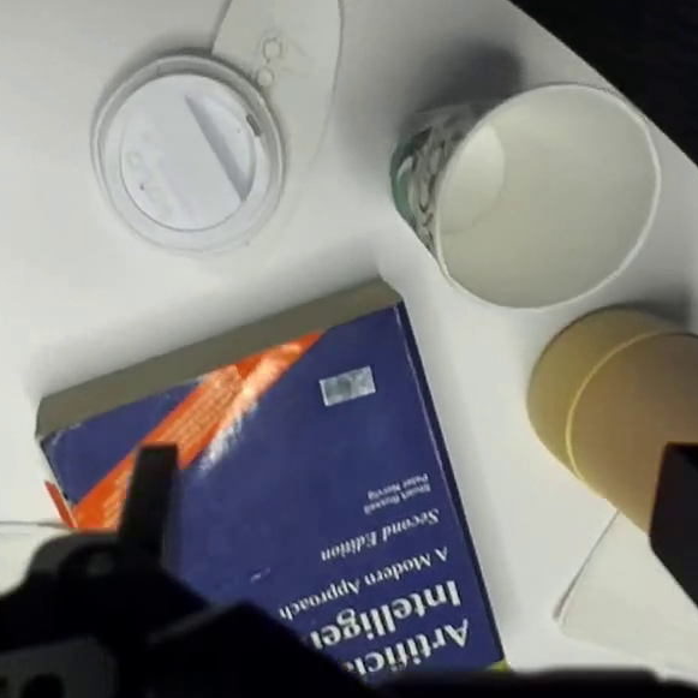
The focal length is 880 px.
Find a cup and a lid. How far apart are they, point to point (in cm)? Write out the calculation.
Cup: pixel (526, 179), depth: about 41.2 cm
Lid: pixel (190, 147), depth: about 41.4 cm
Difference in the image plane: about 15.8 cm
Depth difference = 41.4 - 41.2 = 0.2 cm
Straight-line distance = sqrt(difference in the image plane^2 + depth difference^2) = sqrt(15.8^2 + 0.2^2) = 15.8 cm
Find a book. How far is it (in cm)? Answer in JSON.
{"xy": [318, 534], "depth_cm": 44.8}
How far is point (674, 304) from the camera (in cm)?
48.6
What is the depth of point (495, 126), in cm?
41.9
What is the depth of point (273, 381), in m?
0.417
